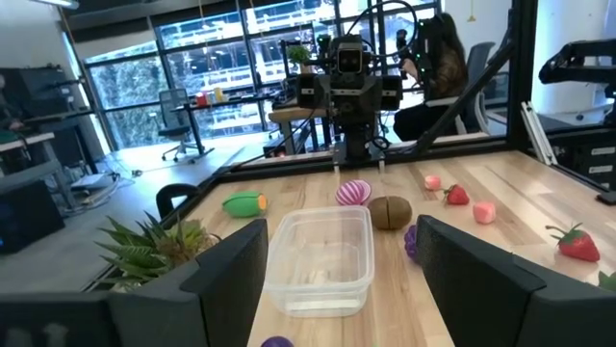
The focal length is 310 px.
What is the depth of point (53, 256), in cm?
242.5
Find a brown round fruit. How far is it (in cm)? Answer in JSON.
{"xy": [390, 208], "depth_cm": 45.4}
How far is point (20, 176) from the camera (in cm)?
286.5
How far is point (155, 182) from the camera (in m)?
3.86
